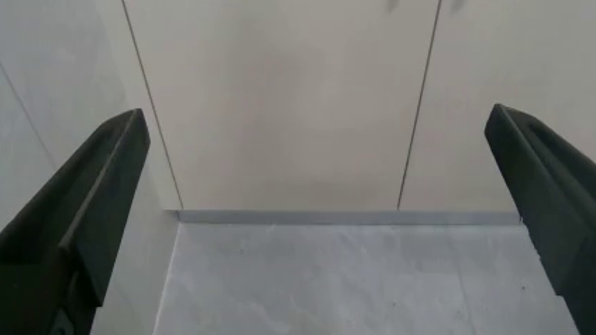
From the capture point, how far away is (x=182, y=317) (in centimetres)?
85.3

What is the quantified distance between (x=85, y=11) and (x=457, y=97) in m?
0.529

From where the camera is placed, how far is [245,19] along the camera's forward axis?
1.951ft

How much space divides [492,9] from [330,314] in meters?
0.577

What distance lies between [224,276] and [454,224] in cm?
48.1

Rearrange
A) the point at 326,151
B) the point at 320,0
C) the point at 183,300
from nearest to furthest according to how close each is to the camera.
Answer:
1. the point at 320,0
2. the point at 326,151
3. the point at 183,300

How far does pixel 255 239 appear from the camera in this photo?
3.131ft

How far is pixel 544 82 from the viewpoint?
2.208 ft

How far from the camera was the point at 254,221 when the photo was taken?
3.194 feet

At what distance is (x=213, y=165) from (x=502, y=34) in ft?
1.598

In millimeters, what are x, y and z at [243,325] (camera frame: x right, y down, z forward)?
(-102, 286, 843)

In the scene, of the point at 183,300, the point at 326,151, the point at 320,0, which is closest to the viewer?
the point at 320,0

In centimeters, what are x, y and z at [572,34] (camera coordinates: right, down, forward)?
(36.9, -18.0, 61.7)

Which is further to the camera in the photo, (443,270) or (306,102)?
(443,270)

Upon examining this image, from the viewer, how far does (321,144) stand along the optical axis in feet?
2.475

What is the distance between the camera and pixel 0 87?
40.5 centimetres

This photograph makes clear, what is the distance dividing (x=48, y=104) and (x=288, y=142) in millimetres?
369

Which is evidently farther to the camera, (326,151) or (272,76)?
(326,151)

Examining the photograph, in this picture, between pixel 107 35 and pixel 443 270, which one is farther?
pixel 443 270

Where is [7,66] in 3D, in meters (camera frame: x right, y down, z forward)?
(-0.272, -0.094, 0.413)

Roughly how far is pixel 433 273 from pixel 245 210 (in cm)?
38.2

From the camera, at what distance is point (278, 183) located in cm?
82.0

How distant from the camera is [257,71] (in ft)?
2.140
